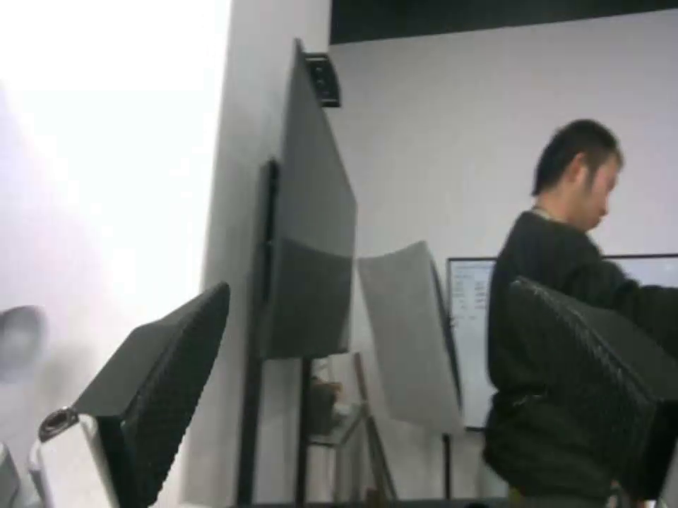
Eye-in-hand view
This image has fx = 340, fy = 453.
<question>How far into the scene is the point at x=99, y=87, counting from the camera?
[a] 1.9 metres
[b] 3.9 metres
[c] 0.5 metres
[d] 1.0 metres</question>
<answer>d</answer>
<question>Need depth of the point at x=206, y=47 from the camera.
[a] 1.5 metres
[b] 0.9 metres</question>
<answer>b</answer>
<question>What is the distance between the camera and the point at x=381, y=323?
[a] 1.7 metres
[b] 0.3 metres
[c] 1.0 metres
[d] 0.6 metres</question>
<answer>a</answer>
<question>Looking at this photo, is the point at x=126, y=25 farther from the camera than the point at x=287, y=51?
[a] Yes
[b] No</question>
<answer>b</answer>
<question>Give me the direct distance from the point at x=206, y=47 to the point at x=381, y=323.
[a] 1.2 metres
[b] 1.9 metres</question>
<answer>a</answer>
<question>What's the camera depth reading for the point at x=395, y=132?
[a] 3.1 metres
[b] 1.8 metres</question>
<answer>a</answer>
